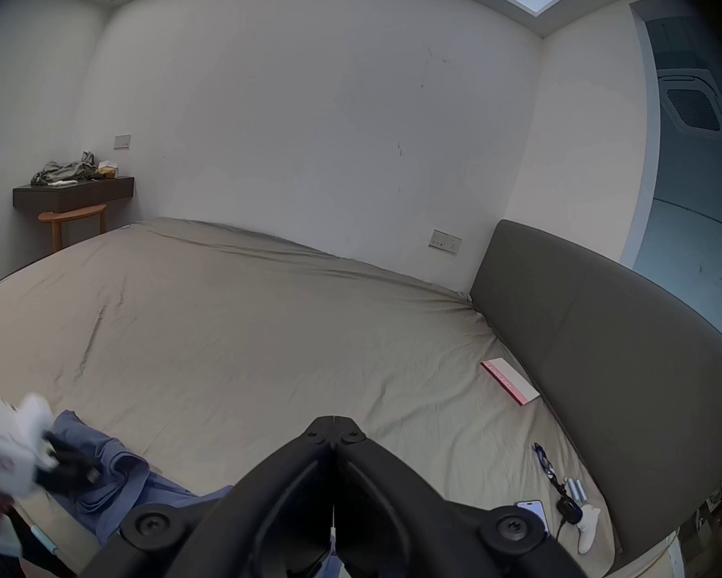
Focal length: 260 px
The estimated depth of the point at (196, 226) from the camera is 126.4 centimeters.
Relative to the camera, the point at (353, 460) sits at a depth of 7.2 centimeters.
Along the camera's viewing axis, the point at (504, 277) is 116.3 centimeters out.
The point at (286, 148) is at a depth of 122.5 centimeters.
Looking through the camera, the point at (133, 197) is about 124.9 centimeters away.
